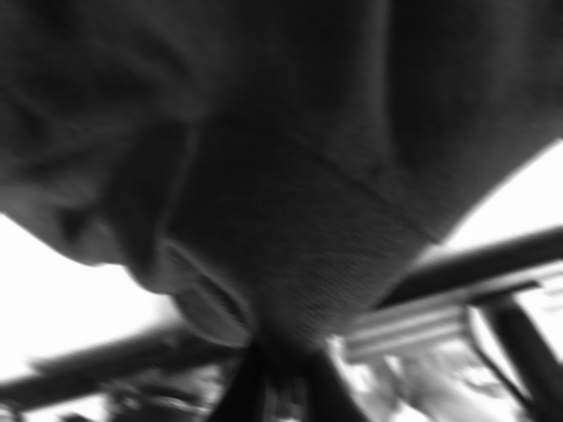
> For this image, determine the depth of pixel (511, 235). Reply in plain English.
Its depth is about 227 mm.
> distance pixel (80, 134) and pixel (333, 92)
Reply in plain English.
105 mm or so.
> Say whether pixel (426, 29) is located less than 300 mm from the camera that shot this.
Yes
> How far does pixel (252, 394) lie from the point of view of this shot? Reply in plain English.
Roughly 63 mm from the viewpoint.
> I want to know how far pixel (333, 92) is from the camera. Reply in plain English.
Pixel (333, 92) sits about 129 mm away.
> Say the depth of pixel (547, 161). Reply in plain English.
I'd estimate 193 mm.
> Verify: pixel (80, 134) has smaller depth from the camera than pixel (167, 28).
No
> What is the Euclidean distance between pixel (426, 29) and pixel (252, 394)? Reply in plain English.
129 mm
